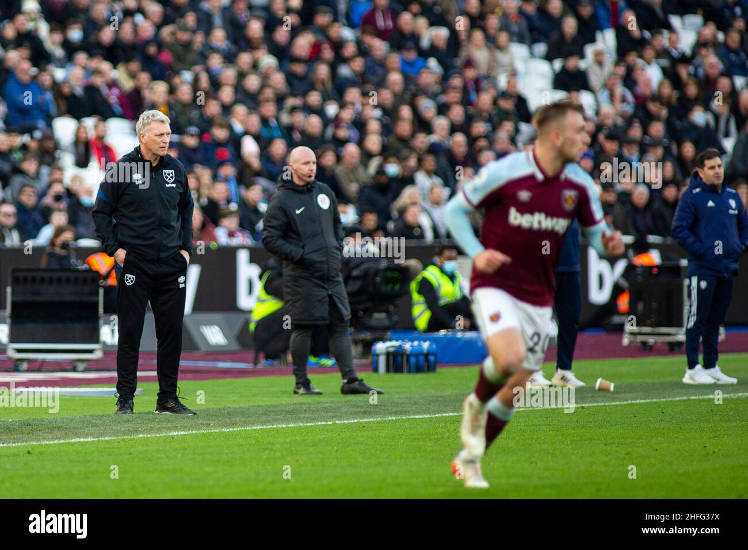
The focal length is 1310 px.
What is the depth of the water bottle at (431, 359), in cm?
1635.9
